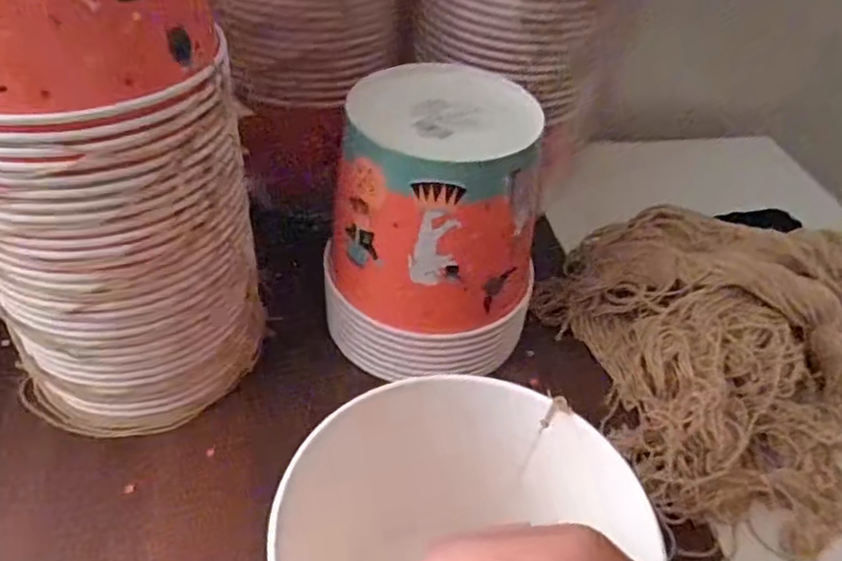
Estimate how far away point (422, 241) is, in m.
0.409
